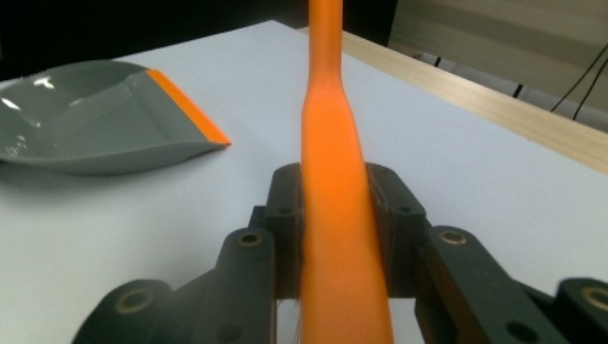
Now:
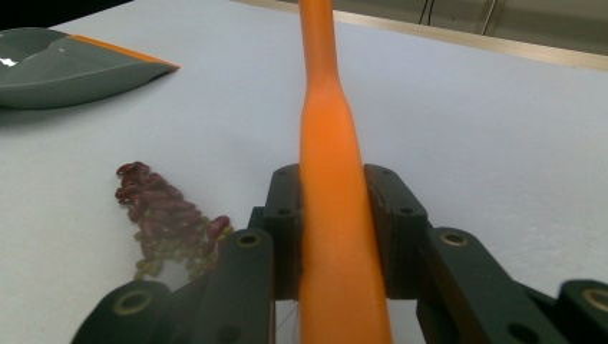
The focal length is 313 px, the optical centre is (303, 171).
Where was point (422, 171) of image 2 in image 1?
out of view
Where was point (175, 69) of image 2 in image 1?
[224, 147]
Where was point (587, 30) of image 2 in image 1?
out of view
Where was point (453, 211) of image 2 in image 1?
out of view
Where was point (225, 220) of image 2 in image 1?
out of view
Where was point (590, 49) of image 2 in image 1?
out of view
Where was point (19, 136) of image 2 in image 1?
[17, 211]
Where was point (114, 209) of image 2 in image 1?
out of view
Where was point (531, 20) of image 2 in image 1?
out of view
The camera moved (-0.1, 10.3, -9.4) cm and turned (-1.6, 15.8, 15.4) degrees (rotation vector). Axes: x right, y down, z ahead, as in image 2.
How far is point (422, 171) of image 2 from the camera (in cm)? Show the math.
Same point in image 1: out of view, so can't triangulate
Estimated depth ≈ 20.2 cm
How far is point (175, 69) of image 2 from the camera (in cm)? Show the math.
Same point in image 1: (224, 147)
Lens distortion: small
With the camera's turn undone = (224, 147) rotated by (1.6, -15.8, -15.4) degrees = (118, 172)
Parallax in y = 172 - 69 = 103 px
Pixels from centre = 172 - 171 = 1 px
Depth = (focal length * move down - pixels from centre * move ahead) / parallax = (313 * 10.3 - 1 * (-9.4)) / 103 = (3223.9 - (-9.4)) / 103 = 3233.3 / 103 = 31.4 cm
